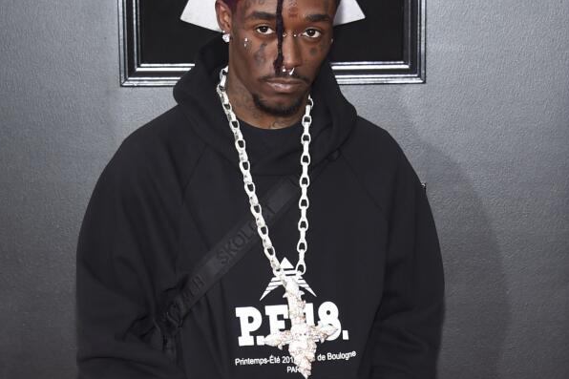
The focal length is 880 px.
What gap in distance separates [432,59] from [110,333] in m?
1.32

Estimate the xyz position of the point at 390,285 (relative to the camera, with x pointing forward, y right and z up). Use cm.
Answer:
(161, 19, -18)

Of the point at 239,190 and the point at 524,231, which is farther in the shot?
the point at 524,231

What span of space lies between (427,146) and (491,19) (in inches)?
15.0

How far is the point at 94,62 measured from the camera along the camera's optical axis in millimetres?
2368

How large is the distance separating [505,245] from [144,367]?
1333mm

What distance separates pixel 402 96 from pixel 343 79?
0.17m

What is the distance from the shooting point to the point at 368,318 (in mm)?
1515

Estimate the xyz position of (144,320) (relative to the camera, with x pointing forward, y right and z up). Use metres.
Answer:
(1.51, -0.24, -0.22)

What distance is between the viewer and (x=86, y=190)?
94.9 inches

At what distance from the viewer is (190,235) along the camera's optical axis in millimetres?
1478

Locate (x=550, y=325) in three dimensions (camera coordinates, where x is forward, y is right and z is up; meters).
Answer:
(2.48, 0.75, -0.38)

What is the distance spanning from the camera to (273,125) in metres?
1.55

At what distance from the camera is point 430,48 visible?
239 centimetres

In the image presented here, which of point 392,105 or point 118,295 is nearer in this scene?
point 118,295

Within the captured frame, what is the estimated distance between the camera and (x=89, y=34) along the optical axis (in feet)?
7.74

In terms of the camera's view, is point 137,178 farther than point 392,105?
No

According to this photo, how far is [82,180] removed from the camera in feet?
7.90

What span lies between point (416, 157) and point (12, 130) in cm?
110

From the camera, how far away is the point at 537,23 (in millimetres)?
2390

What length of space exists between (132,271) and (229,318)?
0.59 ft
